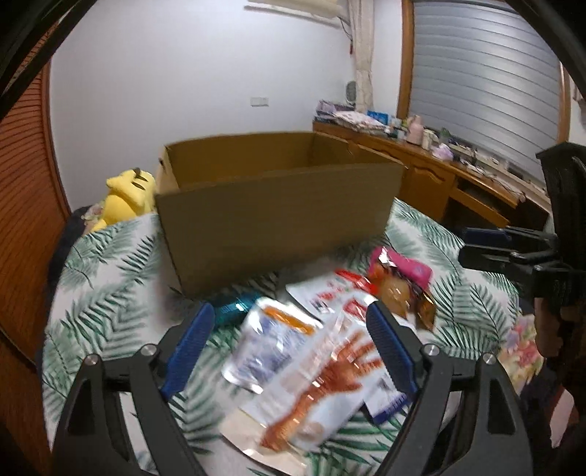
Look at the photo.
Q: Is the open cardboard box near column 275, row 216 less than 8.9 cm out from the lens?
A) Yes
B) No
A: B
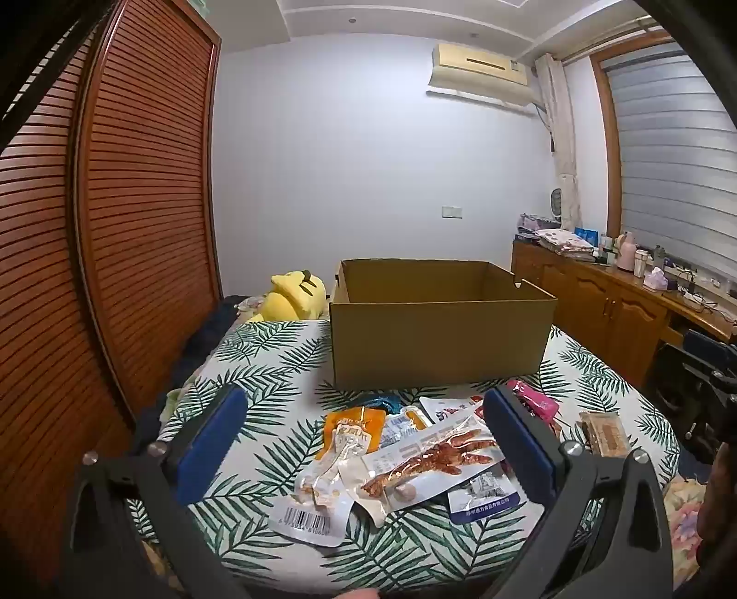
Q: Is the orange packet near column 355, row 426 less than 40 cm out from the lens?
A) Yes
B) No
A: A
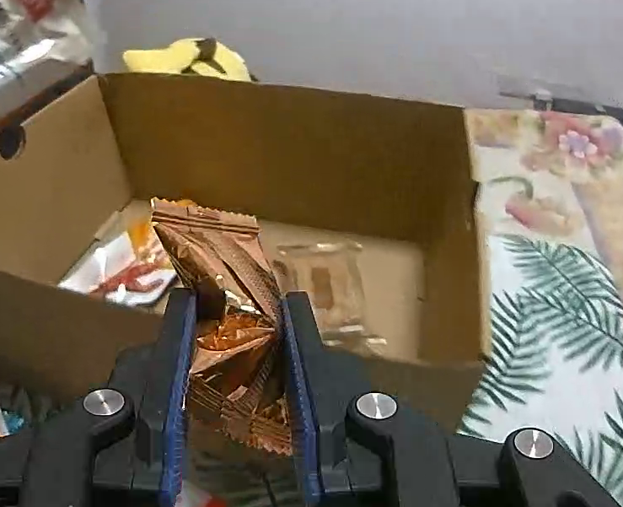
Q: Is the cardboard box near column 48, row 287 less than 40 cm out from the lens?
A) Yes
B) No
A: A
